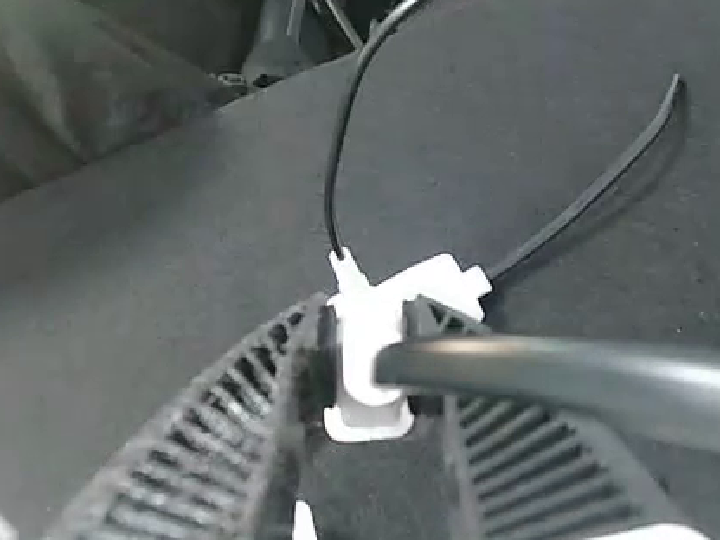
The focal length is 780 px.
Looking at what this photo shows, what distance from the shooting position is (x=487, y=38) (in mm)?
399

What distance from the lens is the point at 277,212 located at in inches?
15.56

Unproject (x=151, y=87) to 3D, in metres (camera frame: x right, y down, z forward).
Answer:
(-0.119, -0.105, 0.457)

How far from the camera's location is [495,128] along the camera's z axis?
35.8 centimetres

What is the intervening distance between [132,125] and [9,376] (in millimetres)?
153

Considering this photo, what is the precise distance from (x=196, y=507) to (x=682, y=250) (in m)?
0.232

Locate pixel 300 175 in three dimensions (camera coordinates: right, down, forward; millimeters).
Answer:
(-31, -49, 405)

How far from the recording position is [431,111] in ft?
1.268

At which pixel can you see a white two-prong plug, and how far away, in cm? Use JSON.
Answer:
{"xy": [362, 393], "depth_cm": 12.7}

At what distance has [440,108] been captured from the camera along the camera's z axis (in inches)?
15.14

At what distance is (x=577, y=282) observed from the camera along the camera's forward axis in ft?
0.954

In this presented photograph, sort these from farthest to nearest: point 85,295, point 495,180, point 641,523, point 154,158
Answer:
point 154,158 > point 85,295 > point 495,180 > point 641,523

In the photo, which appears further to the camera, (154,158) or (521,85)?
(154,158)

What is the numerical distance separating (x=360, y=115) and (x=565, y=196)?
0.136 m

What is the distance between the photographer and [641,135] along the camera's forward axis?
0.310m

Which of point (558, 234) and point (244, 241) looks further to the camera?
point (244, 241)

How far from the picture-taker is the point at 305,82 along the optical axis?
1.478 feet

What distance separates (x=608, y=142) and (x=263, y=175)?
18.3 cm
